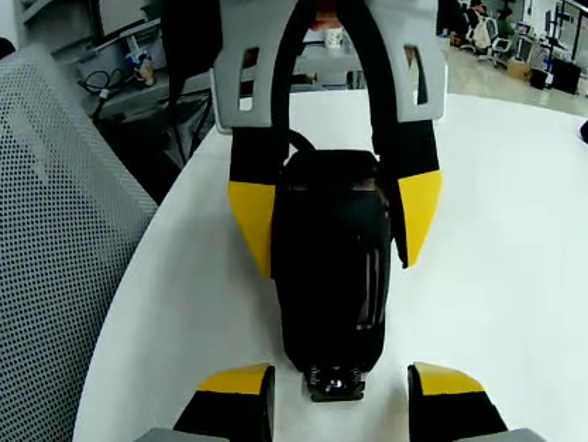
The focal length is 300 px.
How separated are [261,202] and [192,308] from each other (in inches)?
3.61

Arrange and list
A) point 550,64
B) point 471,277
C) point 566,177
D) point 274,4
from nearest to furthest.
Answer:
1. point 274,4
2. point 471,277
3. point 566,177
4. point 550,64

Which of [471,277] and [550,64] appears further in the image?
[550,64]

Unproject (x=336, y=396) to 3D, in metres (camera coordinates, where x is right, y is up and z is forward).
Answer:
(0.017, -0.077, 0.115)

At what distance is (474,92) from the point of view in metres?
2.41

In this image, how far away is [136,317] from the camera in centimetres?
17.0

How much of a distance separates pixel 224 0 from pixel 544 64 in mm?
5061

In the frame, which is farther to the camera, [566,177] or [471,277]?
[566,177]

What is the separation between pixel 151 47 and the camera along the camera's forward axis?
0.94 meters

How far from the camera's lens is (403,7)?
9.3 cm

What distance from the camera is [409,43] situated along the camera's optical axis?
0.10 metres

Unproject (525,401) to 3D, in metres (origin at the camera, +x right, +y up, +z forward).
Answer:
(0.112, -0.091, 0.095)

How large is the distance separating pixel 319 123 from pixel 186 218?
0.19 meters

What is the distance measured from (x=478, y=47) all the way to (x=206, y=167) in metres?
4.81

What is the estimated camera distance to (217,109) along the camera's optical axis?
115 mm

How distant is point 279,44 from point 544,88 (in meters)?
4.69

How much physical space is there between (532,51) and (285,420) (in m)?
5.09

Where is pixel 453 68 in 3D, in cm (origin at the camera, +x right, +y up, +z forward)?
(193.5, 195.2, 303.2)

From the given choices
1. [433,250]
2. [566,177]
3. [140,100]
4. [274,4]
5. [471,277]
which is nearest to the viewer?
[274,4]

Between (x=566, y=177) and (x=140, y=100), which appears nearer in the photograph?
(x=566, y=177)

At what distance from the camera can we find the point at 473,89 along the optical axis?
2479 mm

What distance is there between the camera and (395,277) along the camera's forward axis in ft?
0.56

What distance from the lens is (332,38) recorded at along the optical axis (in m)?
0.92
